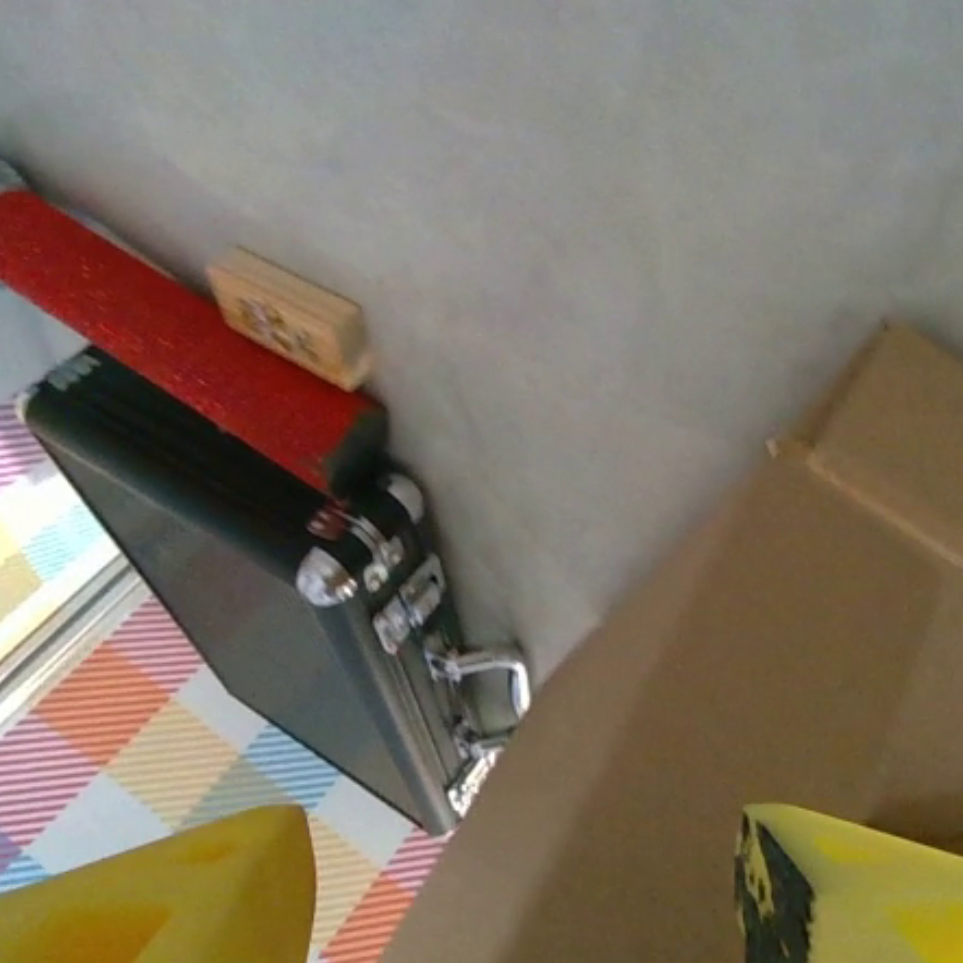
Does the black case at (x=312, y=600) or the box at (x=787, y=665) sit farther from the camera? The black case is the more distant one.
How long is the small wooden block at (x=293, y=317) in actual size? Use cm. Estimated 6.4 centimeters.
